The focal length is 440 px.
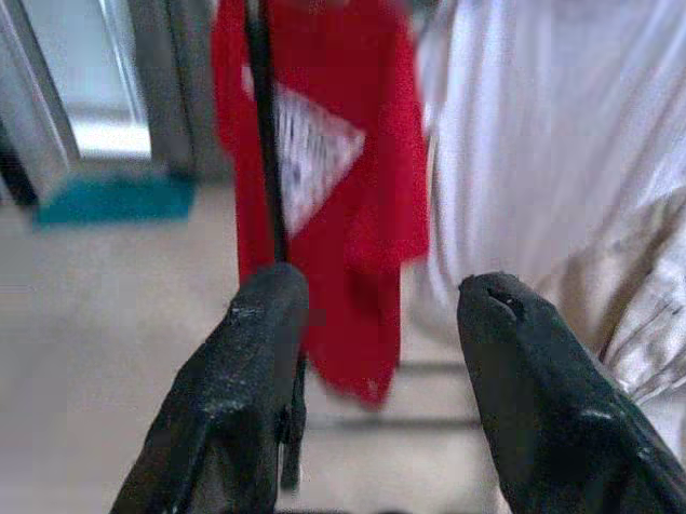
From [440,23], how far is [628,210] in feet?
1.174

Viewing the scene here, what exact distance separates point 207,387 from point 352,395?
75.6cm

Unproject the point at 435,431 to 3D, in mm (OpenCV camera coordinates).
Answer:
(183, 342, 860)

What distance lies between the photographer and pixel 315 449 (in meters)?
0.836

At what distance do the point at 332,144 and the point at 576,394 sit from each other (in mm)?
499

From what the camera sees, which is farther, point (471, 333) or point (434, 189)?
point (434, 189)

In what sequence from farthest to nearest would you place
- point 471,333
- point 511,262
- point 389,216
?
point 511,262 > point 389,216 > point 471,333

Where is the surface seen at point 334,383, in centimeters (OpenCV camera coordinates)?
(-1.5, 23.3, 80.9)

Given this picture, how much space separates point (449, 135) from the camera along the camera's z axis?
2.224 feet

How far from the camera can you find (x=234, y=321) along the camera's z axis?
7.4 cm

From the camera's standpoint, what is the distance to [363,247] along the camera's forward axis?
519 millimetres

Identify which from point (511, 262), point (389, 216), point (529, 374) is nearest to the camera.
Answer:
point (529, 374)

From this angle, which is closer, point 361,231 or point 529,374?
point 529,374

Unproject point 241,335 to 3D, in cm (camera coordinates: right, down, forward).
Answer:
(-1.6, 1.2, 7.0)

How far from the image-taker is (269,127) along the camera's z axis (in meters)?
0.565

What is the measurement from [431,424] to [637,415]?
34.64 inches

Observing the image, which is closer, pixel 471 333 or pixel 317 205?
pixel 471 333

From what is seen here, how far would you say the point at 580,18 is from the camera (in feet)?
1.697

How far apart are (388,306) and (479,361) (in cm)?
50.0

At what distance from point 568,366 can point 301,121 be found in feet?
1.720

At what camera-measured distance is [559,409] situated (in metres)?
0.061

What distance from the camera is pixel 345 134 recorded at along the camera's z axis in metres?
0.508

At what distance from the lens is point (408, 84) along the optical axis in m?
0.414
